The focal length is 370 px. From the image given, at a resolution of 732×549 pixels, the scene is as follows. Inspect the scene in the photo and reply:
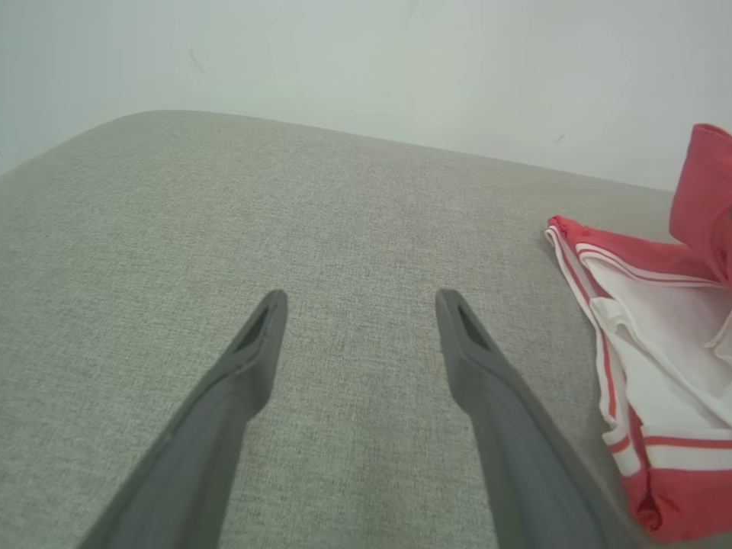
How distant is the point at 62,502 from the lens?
0.414 feet

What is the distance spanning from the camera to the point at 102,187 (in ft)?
0.91

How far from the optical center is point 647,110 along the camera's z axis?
569 mm

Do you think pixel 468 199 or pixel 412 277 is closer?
pixel 412 277

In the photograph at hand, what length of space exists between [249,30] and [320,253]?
498 millimetres

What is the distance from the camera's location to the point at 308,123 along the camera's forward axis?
62.4cm

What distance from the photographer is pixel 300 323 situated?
0.642 ft

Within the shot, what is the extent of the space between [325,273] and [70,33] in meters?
0.69

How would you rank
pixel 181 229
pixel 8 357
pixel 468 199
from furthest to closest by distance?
pixel 468 199 → pixel 181 229 → pixel 8 357

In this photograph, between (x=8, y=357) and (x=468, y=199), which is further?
(x=468, y=199)

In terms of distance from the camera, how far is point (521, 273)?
0.811ft

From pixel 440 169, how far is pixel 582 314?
0.658ft

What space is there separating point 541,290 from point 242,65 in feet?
1.89

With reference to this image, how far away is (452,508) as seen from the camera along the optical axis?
0.14 metres

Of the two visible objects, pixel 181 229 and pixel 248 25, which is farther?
pixel 248 25

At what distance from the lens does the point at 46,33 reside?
22.58 inches

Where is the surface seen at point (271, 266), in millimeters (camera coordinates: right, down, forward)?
(-57, -5, 224)

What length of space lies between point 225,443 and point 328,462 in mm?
94

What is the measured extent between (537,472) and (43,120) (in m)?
0.92

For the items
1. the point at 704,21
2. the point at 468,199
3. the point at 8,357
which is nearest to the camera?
the point at 8,357

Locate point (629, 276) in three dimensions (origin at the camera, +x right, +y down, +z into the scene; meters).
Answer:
(0.166, 0.001, 0.232)

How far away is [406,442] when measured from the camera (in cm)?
15.9

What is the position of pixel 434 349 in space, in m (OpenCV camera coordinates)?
(0.036, 0.040, 0.193)
